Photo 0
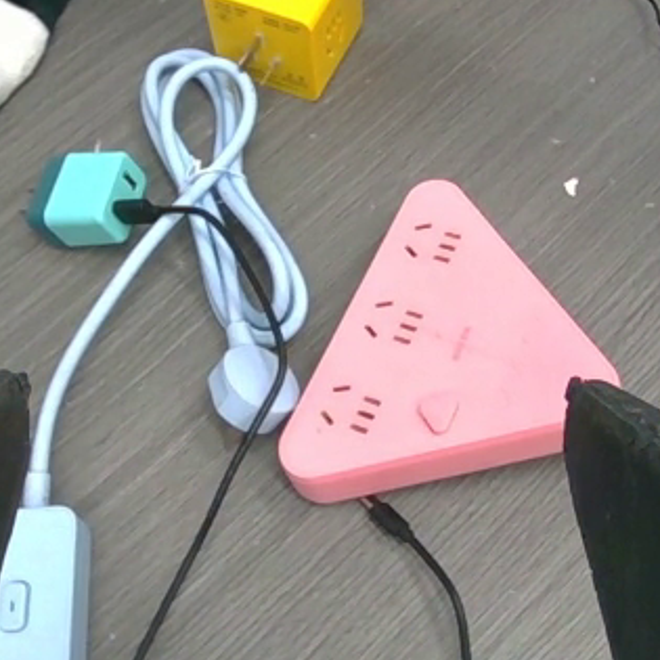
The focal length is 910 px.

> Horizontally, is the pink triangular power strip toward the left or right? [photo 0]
Right
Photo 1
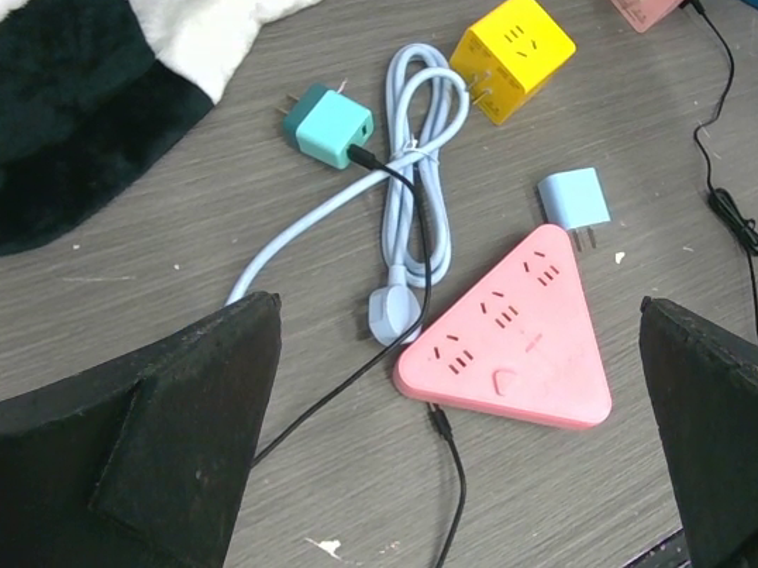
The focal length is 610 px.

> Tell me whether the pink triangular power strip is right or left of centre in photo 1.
Right
